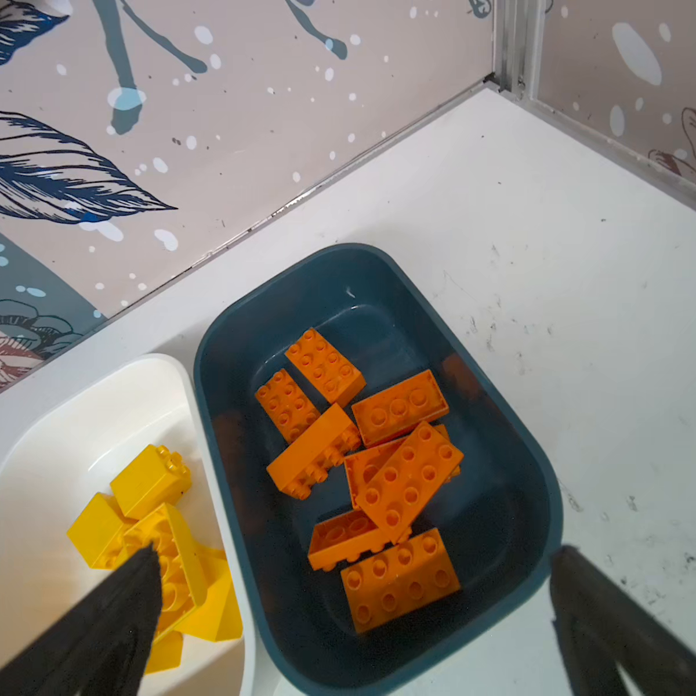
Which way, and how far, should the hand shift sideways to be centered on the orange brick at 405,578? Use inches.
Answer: right: 1.1 in
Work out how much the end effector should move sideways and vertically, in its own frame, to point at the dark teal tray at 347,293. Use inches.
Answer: left: 0.3 in; down: 1.0 in
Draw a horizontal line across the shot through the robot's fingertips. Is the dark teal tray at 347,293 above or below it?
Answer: above
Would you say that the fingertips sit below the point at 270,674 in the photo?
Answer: no
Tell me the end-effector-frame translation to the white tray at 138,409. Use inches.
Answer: left: 7.2 in; down: 4.1 in; forward: 8.1 in
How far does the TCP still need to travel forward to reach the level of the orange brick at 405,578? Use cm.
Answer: 8.2 cm
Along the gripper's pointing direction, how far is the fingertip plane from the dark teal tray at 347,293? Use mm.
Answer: 251 mm
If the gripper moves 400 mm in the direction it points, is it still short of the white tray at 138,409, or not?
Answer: no
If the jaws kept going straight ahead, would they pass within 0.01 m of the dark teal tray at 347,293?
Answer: no
